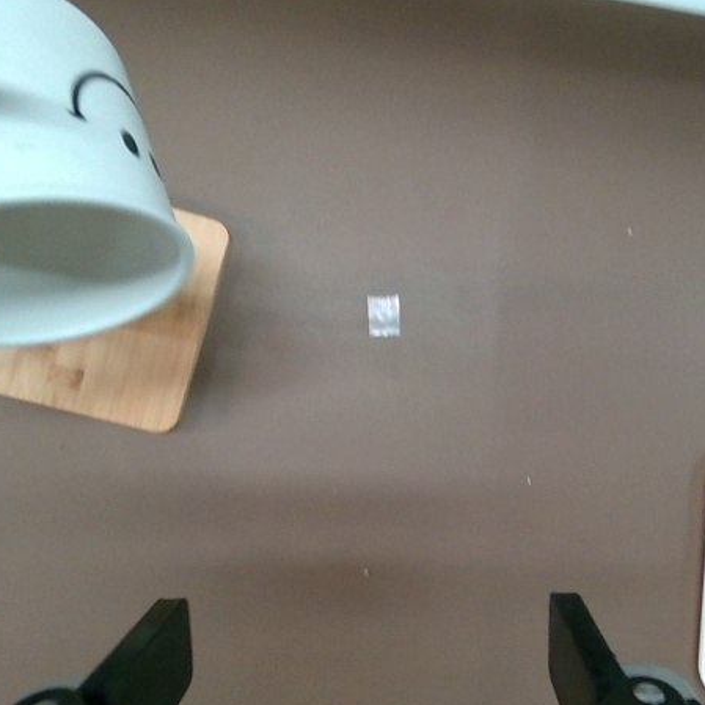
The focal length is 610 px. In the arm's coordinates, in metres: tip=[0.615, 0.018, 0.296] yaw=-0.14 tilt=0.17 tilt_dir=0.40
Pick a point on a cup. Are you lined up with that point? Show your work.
Cup: pixel (30, 201)
Spot straight below the gripper: (342, 462)
Offset right in the picture ≈ -0.088 m
Offset up in the picture ≈ 0.111 m
Picture right, in the arm's axes = (cos(yaw), sin(yaw)) = (cos(-0.14), sin(-0.14)) = (0.990, -0.140)
Picture up, in the arm's axes = (-sin(yaw), cos(yaw)) = (0.140, 0.990)
Move = offset right × picture right + offset up × picture up = -0.088 × (0.990, -0.140) + 0.111 × (0.140, 0.990) = (-0.072, 0.122) m
Goal = tip + move = (0.615, 0.018) + (-0.072, 0.122) = (0.543, 0.140) m
Length of the move = √((-0.072)² + 0.122²) = 0.142 m
Lined up (within 0.02 m)? 0.142 ≥ 0.02, so no
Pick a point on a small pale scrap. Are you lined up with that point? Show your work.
Small pale scrap: pixel (383, 314)
Spot straight below the gripper: (342, 462)
Offset right in the picture ≈ 0.034 m
Offset up in the picture ≈ 0.111 m
Picture right, in the arm's axes = (cos(yaw), sin(yaw)) = (cos(-0.14), sin(-0.14)) = (0.990, -0.140)
Picture up, in the arm's axes = (-sin(yaw), cos(yaw)) = (0.140, 0.990)
Move = offset right × picture right + offset up × picture up = 0.034 × (0.990, -0.140) + 0.111 × (0.140, 0.990) = (0.049, 0.105) m
Goal = tip + move = (0.615, 0.018) + (0.049, 0.105) = (0.664, 0.123) m
Length of the move = √(0.049² + 0.105²) = 0.116 m
Lined up (within 0.02 m)? 0.116 ≥ 0.02, so no
